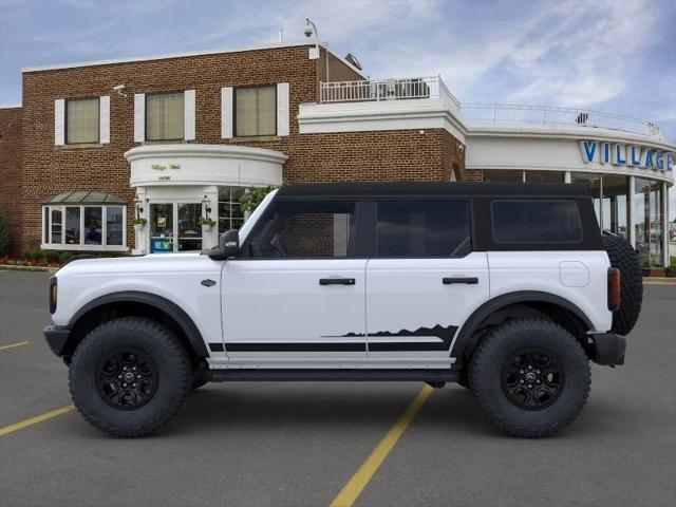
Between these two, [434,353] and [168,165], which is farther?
[168,165]

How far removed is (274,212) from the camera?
5668 mm

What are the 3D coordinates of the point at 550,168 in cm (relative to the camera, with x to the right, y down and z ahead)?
(802, -320, 2653)

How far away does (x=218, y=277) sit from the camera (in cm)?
549

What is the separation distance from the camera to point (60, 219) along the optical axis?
27.4 meters

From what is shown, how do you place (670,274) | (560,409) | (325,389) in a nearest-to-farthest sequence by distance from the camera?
(560,409)
(325,389)
(670,274)

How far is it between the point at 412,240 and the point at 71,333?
284 centimetres

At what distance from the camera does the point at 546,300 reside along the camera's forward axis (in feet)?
17.8

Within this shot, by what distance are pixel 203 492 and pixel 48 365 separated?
16.6 ft

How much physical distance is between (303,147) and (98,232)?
8.64 m

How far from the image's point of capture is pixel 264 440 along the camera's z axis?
538cm

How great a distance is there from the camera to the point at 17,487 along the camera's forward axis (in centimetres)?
436

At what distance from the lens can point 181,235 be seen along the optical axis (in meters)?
23.7

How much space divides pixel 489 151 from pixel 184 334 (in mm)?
22331

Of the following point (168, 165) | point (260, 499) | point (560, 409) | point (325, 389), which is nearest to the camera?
point (260, 499)

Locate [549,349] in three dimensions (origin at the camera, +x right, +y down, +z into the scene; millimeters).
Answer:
(1612, 728, 5359)

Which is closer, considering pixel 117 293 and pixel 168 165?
pixel 117 293

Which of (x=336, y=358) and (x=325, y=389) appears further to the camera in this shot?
(x=325, y=389)

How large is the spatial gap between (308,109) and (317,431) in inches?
765

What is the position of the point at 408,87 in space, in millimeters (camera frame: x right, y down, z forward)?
(2274, -5386, 22797)

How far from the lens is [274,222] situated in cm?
566

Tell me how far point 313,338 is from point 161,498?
1.71m

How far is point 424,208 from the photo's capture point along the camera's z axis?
5.65 m
